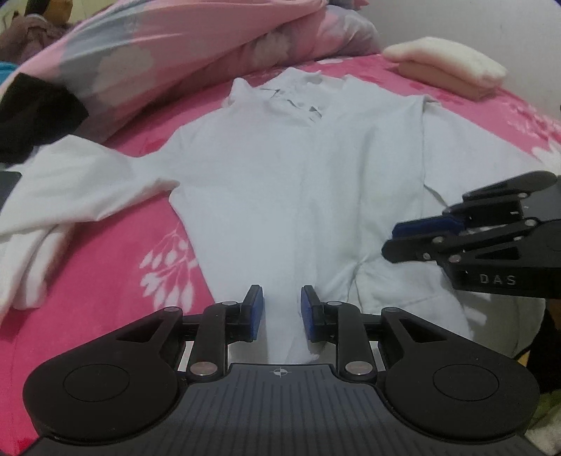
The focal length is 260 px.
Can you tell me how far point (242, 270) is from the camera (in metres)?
0.192

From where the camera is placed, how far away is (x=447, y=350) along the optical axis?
0.062m

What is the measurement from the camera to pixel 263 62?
2.002ft

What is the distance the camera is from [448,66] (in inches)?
16.86

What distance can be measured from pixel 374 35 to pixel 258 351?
1.025 metres

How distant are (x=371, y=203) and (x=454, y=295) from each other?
4.23 inches

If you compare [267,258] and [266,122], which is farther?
[266,122]

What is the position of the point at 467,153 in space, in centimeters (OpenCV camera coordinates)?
(22.8, -9.4, 25.2)

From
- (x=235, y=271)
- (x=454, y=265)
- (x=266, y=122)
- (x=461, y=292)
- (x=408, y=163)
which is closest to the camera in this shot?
(x=454, y=265)

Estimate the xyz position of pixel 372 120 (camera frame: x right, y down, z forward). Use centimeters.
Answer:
(12.7, -15.5, 33.0)

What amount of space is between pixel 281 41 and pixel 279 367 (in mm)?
770

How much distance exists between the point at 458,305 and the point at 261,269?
0.469 feet

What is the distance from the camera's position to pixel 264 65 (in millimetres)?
618

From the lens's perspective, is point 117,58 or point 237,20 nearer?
point 117,58

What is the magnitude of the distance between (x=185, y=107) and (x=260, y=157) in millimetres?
339

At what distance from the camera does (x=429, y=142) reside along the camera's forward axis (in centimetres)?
27.5

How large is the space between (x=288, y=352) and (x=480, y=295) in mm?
141

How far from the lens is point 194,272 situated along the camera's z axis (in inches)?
7.83

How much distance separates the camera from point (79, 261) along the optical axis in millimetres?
227

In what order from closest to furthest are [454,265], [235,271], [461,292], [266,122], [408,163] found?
[454,265], [461,292], [235,271], [408,163], [266,122]

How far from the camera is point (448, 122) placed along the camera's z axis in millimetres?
315

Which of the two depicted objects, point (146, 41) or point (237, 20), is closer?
point (146, 41)

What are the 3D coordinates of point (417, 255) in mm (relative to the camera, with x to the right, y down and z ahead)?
(92, 17, 160)
